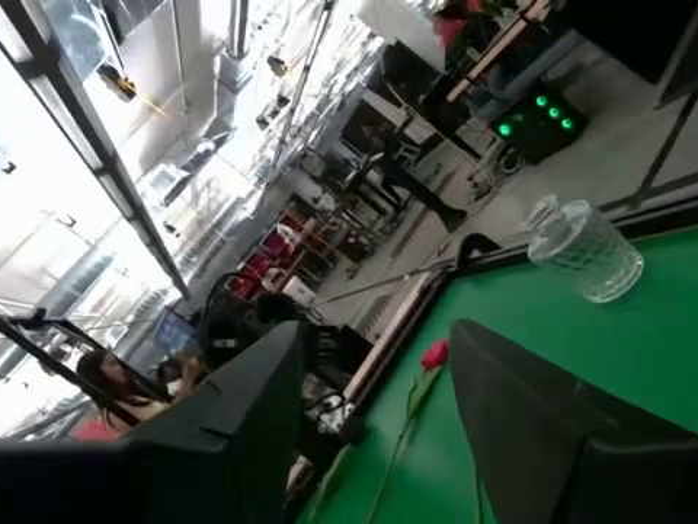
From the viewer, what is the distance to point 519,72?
3789 mm

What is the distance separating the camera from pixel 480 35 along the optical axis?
4.171 metres

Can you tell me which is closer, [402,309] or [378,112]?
[402,309]

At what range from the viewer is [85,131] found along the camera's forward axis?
8.790ft

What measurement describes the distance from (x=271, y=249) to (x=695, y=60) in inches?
150.43

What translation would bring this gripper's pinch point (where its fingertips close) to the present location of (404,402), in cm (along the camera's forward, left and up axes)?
(56.9, -7.2, -18.3)

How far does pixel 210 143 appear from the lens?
4.859 metres

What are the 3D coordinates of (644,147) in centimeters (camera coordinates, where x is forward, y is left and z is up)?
(262.4, -163.3, 63.0)

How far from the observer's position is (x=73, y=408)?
4458 mm

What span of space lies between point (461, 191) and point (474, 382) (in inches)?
202.56

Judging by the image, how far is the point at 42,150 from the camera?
317.1 centimetres

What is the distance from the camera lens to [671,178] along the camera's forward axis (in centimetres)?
222.9

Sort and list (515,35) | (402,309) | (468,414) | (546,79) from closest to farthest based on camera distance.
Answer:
1. (468,414)
2. (402,309)
3. (515,35)
4. (546,79)

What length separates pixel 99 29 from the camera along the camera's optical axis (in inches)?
107.87

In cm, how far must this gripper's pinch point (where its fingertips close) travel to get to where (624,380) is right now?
33.9

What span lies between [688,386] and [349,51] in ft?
17.068

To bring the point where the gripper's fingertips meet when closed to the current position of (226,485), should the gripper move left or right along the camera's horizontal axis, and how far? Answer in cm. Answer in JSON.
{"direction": "left", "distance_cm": 2.2}

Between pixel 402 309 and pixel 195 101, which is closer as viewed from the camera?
pixel 402 309

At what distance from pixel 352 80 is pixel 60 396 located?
432.0 centimetres

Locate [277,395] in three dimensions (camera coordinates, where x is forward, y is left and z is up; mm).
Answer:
(76, 12, -21)

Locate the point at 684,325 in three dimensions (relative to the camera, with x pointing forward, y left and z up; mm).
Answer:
(356, -251, -47)

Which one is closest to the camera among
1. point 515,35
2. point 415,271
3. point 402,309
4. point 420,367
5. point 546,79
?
point 420,367

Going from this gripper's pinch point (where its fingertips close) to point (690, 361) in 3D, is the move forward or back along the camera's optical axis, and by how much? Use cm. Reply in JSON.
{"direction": "forward", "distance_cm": 22.1}

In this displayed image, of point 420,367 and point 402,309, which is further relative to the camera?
point 402,309

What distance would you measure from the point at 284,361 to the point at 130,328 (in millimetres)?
5042

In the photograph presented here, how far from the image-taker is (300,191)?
5.140m

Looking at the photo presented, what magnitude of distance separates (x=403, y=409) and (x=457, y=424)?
15.0 cm
